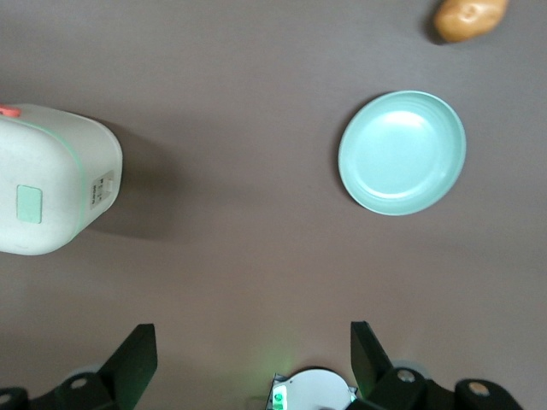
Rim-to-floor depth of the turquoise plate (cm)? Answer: 1.5
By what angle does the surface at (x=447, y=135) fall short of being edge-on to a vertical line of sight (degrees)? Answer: 71
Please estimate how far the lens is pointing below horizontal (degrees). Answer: 70
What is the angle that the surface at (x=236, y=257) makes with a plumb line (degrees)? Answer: 90
